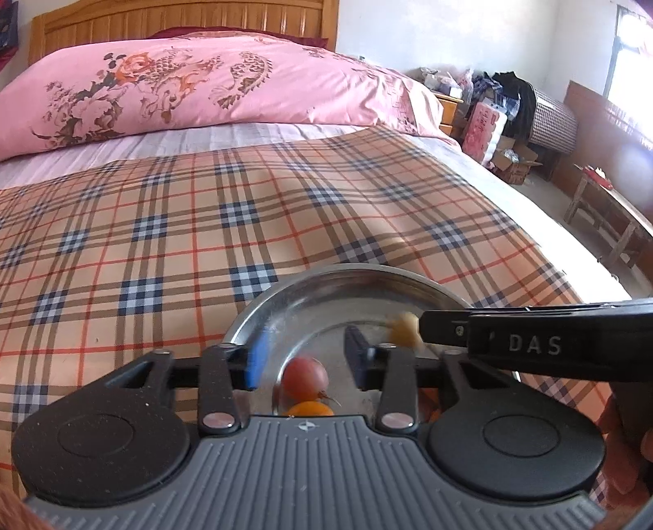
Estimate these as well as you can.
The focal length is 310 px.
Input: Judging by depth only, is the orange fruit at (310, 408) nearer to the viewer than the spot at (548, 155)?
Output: Yes.
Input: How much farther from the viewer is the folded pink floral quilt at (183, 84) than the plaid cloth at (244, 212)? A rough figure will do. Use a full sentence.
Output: From the camera, the folded pink floral quilt at (183, 84) is more distant than the plaid cloth at (244, 212) by 0.21 metres.
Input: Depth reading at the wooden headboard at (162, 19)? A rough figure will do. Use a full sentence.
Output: The distance from the camera to the wooden headboard at (162, 19) is 1.09 metres.
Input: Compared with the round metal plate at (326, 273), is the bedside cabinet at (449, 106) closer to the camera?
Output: No.
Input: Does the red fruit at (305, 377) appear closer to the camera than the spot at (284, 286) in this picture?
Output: Yes.
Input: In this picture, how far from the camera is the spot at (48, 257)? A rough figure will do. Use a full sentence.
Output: The z-distance from the camera to the spot at (48, 257) is 0.23 metres.
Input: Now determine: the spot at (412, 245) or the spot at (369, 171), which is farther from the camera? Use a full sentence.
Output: From the camera's viewpoint, the farther of the spot at (412, 245) and the spot at (369, 171) is the spot at (369, 171).
